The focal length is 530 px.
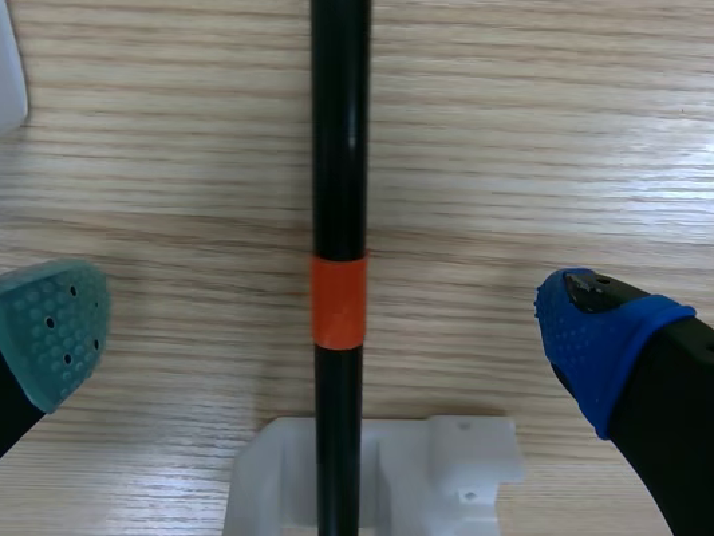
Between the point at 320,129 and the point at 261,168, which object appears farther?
the point at 261,168

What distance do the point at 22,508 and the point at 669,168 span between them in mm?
237

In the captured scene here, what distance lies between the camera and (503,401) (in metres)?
0.168

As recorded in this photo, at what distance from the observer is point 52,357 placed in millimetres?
96

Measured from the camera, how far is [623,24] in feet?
0.382

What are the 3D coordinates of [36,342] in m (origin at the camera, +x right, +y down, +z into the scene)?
(-0.056, 0.013, 0.093)

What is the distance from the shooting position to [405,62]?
120 mm

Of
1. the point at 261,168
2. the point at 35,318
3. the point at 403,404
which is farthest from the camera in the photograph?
the point at 403,404

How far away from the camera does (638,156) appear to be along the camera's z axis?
130 mm

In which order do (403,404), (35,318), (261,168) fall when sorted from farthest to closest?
(403,404)
(261,168)
(35,318)

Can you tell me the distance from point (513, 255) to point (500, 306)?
1.7cm

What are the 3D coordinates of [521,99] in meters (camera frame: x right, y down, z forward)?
(0.040, -0.040, 0.124)

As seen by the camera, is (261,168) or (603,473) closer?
(261,168)

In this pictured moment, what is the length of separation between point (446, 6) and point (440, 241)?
58 millimetres

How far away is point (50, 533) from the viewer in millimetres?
196

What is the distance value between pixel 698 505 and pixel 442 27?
0.103 m

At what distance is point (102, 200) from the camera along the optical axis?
0.136 meters

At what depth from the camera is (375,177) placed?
13.3 cm

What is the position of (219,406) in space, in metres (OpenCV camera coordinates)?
(-0.044, 0.044, 0.167)

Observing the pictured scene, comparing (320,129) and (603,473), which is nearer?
(320,129)

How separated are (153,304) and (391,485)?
0.282 feet

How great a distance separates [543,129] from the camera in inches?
5.02
